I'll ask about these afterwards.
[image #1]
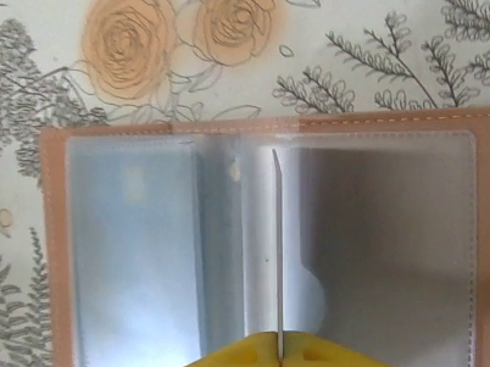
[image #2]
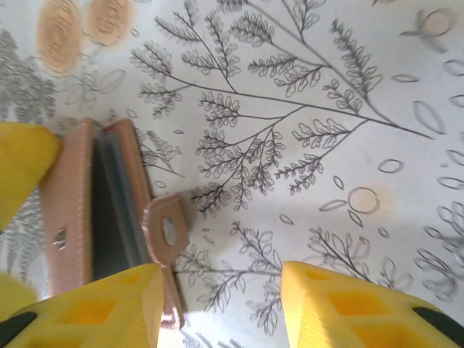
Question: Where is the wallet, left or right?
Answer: Left

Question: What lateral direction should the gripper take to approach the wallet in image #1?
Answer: Right

